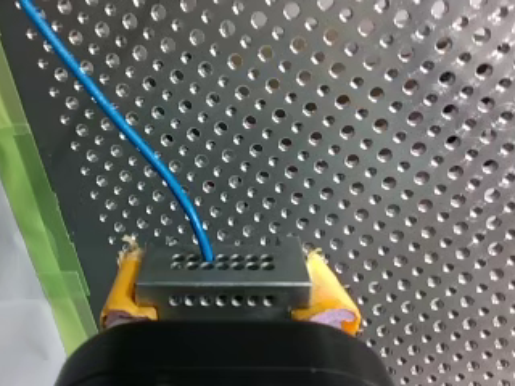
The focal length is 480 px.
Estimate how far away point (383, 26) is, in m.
0.28
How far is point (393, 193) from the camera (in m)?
0.32
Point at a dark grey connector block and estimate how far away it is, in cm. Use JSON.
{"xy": [222, 288], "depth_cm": 10.7}
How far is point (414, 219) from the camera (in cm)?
33.2
